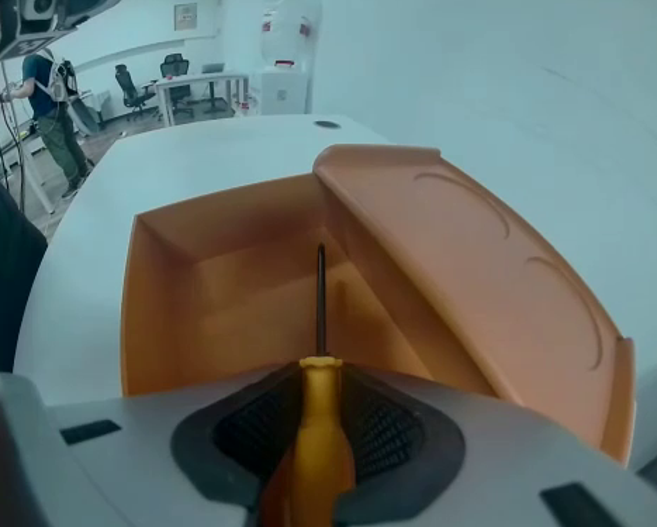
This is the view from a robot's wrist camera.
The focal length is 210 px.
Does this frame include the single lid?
Yep.

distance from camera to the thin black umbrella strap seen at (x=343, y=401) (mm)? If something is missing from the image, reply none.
none

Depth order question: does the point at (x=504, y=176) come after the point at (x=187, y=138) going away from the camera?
Yep.

